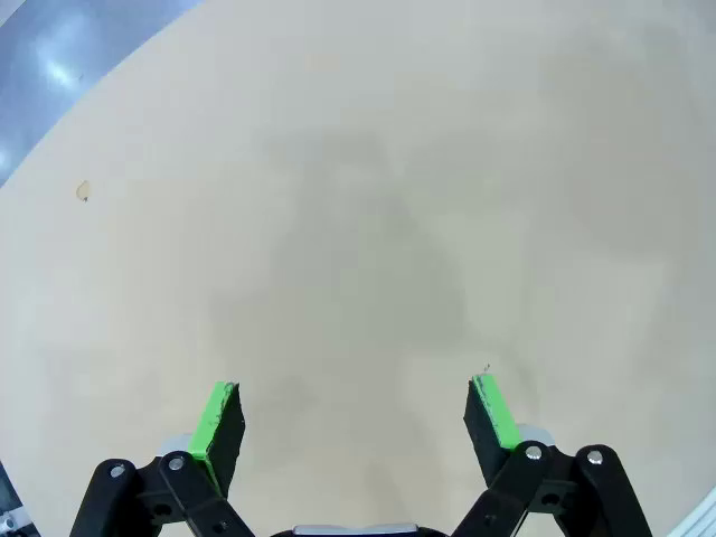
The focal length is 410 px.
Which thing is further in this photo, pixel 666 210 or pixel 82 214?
pixel 82 214

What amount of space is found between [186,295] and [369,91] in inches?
7.41

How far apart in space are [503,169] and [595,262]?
0.284ft

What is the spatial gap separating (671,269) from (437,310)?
17.8 centimetres

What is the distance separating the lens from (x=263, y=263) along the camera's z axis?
0.25 m

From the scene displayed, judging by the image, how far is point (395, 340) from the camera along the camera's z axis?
241 millimetres

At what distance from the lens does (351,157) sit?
0.26 meters

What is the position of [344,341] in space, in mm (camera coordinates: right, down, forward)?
(-7, 40, 244)

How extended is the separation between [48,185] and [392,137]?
30.1 cm

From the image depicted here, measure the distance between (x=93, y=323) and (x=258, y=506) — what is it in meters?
0.18

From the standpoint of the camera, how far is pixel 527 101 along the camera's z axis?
250mm

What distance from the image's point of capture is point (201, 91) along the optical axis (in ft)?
0.91

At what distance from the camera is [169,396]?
0.25 meters

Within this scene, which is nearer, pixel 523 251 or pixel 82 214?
pixel 523 251

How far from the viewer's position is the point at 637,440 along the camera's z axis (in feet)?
0.71

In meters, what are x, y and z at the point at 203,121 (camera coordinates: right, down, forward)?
(-0.114, -0.114, 0.272)

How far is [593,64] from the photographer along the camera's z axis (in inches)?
9.81

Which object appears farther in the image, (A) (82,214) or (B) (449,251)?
(A) (82,214)

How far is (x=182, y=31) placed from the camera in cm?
28.8

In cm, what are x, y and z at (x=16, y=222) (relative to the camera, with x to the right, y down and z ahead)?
(-32.1, -5.0, 28.4)

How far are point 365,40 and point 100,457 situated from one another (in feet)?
1.25
